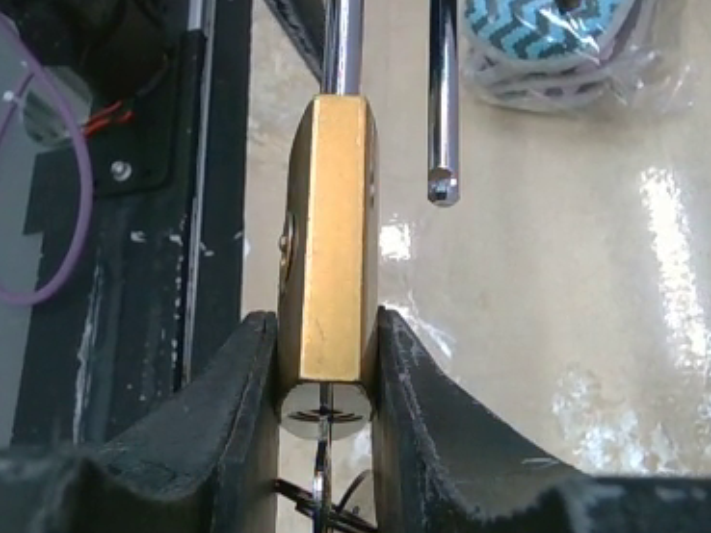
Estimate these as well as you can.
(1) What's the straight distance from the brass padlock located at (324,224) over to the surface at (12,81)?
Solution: 56.5 cm.
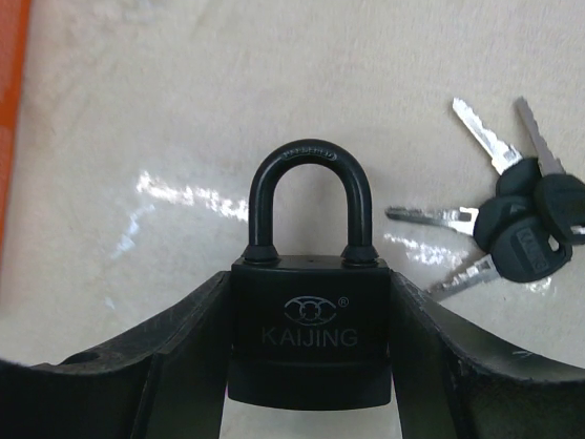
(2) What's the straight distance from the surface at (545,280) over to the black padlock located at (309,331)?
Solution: 10.6 cm.
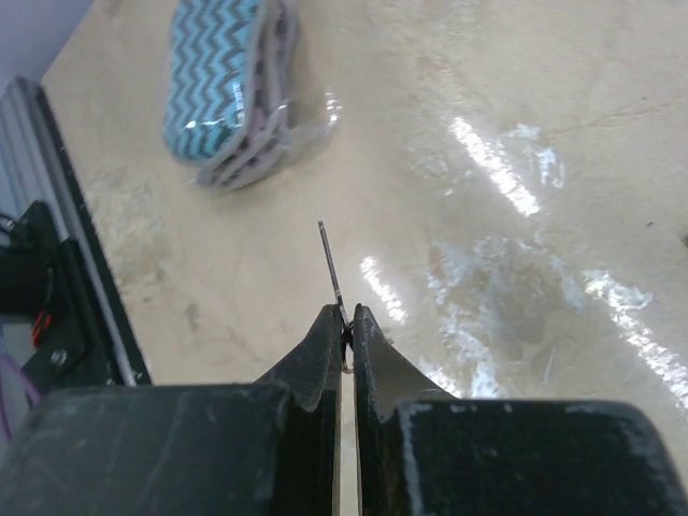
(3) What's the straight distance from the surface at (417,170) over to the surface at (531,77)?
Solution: 8.4 cm.
